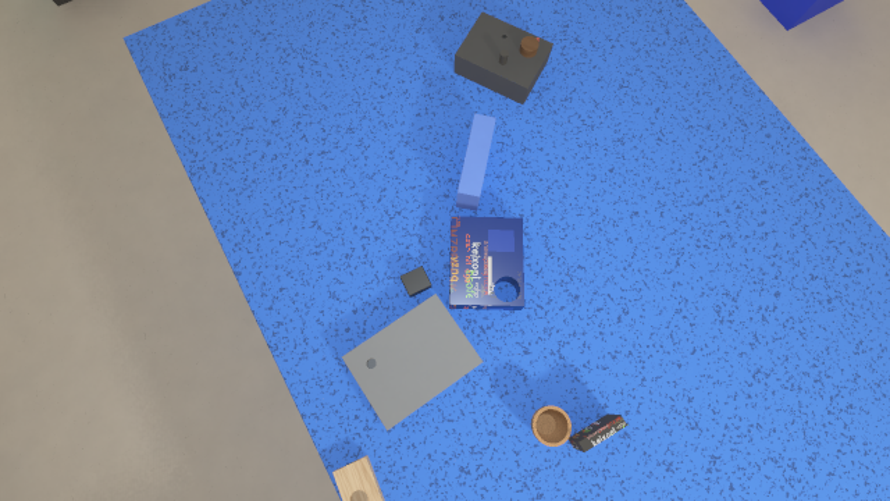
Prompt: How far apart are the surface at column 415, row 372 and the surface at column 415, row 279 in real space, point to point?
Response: 14.7 cm

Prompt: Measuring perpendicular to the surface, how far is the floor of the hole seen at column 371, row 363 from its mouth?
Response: 1.3 cm

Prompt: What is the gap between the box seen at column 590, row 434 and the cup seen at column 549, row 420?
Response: 1.1 cm

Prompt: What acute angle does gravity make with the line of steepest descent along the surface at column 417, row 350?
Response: 90°

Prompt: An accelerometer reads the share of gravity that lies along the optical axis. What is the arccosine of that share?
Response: 16°

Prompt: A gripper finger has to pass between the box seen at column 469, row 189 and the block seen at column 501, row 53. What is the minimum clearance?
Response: 8.7 cm

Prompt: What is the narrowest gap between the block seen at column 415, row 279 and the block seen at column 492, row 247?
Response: 2.9 cm

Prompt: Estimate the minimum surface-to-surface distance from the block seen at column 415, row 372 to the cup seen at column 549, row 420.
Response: 10.5 cm

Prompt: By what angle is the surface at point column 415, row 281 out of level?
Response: 1°

